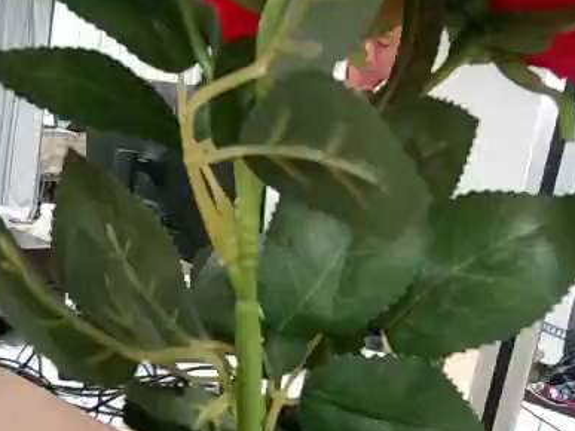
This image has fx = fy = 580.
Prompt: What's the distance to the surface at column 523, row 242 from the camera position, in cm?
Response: Maybe 12 cm.

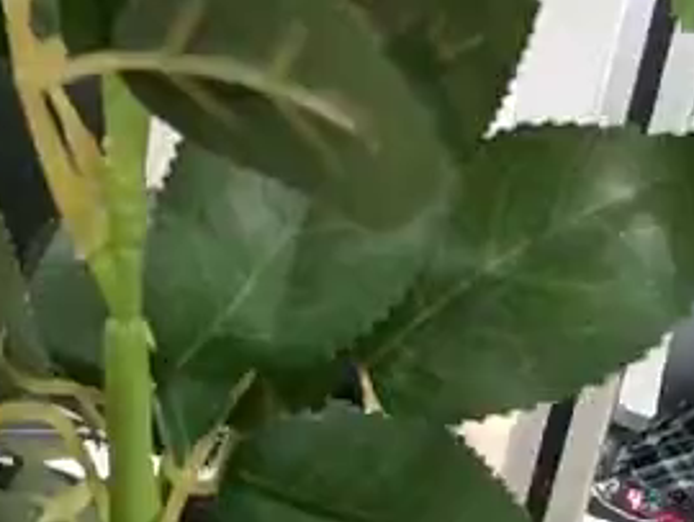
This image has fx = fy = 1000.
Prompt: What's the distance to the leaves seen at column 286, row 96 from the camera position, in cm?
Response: Maybe 10 cm.

